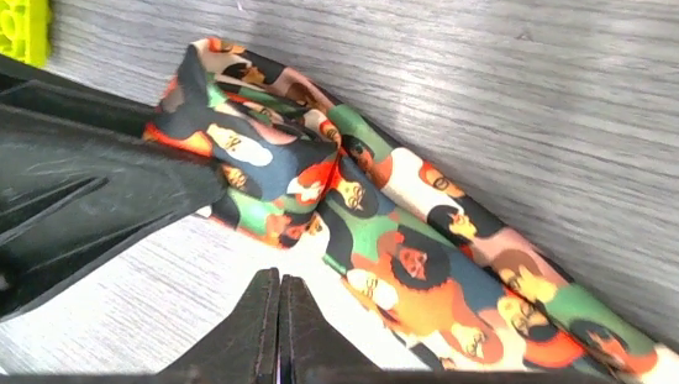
1. Does point (190, 308) appear deeper in the image than point (35, 224)?
Yes.
2. Need depth of point (464, 84) from the camera. Reply in plain English.
It's 15.5 centimetres away.
3. distance from camera to point (19, 268)? Reply in plain English.
15.3 centimetres.
